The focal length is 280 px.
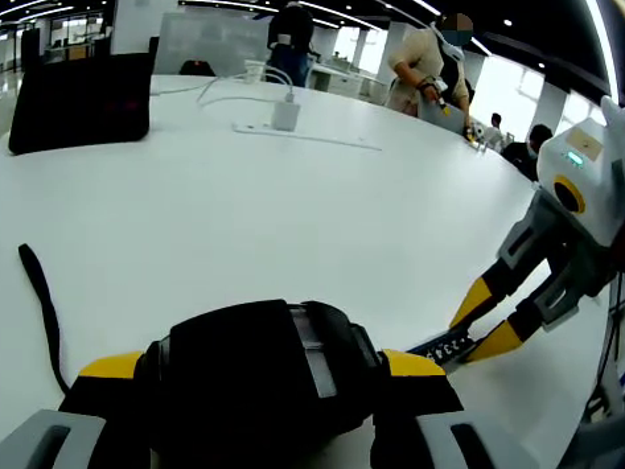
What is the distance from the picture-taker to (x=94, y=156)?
0.894 ft

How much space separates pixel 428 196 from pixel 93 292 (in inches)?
18.49

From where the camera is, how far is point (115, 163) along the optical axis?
272 mm

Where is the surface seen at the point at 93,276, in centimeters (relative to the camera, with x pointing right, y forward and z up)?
(-15.6, 15.4, -3.2)

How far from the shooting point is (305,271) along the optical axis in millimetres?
226

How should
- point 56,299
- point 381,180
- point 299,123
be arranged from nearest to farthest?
1. point 56,299
2. point 381,180
3. point 299,123

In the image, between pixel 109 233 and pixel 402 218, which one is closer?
pixel 109 233

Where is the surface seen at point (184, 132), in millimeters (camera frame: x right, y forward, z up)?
(-199, 389, 163)

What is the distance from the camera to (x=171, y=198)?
24.9 cm

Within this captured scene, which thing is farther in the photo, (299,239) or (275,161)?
(275,161)

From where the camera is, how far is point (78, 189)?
21.7cm

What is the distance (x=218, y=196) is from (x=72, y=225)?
152mm

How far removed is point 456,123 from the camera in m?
1.412

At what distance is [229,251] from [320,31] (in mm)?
7036

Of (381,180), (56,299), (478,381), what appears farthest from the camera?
(381,180)

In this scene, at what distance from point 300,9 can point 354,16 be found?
4.531 metres

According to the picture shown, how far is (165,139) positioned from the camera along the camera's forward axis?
0.355 m

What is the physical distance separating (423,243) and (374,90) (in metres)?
5.860

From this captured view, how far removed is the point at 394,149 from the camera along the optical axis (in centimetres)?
61.4

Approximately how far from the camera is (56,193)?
0.658 feet

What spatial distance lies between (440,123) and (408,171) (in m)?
1.170

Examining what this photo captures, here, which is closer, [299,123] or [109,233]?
[109,233]

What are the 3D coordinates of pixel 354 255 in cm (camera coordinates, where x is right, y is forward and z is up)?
(4.0, 26.0, -2.0)
